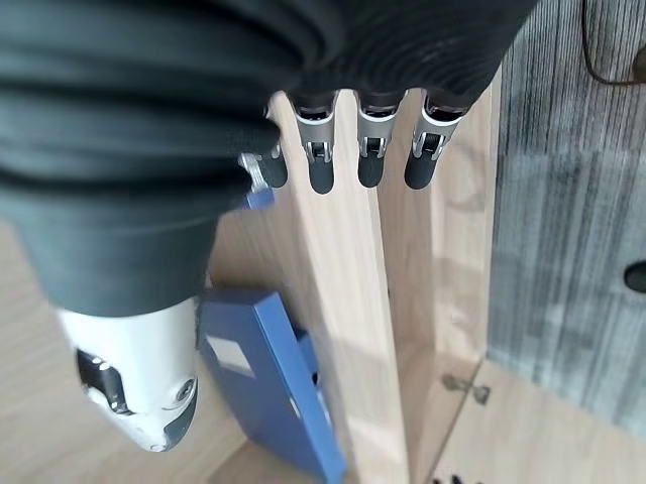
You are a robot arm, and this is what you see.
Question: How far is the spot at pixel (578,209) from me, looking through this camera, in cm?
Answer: 58.1 cm.

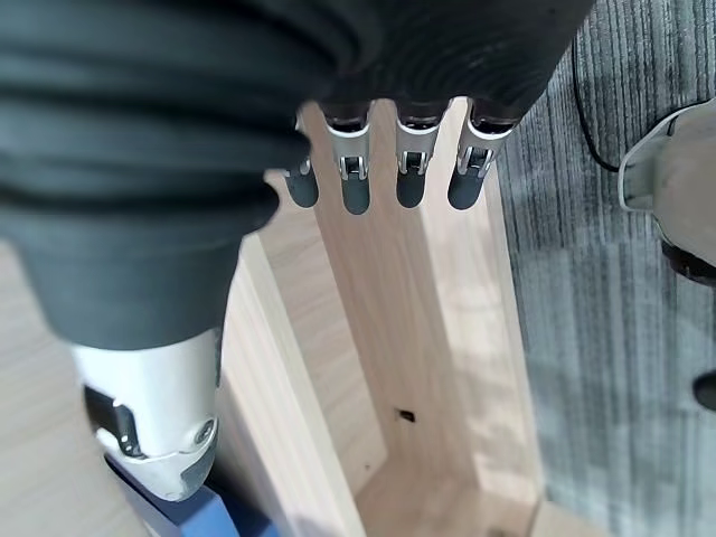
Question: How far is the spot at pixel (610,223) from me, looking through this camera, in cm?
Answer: 49.6 cm.

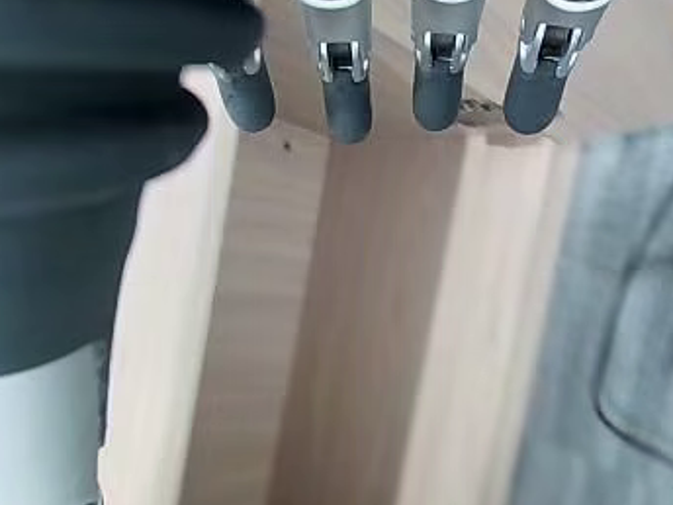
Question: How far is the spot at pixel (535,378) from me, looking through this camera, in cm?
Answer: 71.4 cm.

